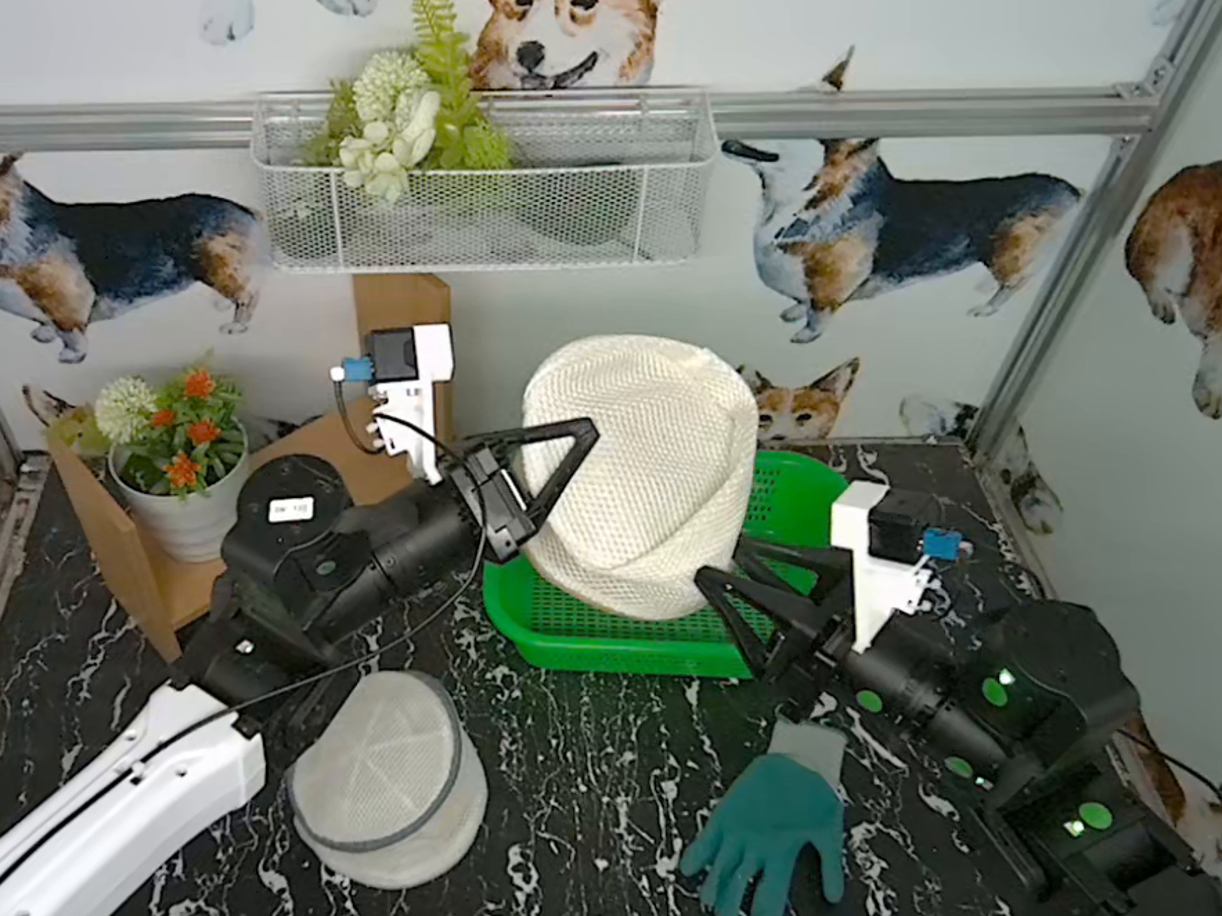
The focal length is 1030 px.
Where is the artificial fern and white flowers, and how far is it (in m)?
(400, 111), 0.807 m
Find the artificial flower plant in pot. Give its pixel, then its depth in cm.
(179, 433), 94.4 cm
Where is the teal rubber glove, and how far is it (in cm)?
(786, 803), 95.0 cm
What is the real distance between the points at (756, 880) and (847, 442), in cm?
60.0
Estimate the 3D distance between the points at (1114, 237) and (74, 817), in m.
1.096
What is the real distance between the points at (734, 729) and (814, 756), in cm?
7.6
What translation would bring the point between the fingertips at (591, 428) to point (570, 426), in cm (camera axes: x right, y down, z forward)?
-1.4, 0.0, -0.9
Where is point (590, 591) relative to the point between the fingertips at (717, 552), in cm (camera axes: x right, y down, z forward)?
-7.4, 2.8, 5.5
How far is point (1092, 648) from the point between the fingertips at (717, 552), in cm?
21.4
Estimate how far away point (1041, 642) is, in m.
0.517
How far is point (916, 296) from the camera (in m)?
1.128
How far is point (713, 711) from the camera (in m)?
1.011
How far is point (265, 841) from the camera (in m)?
0.932
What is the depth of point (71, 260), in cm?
107.1
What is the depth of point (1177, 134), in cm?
94.6
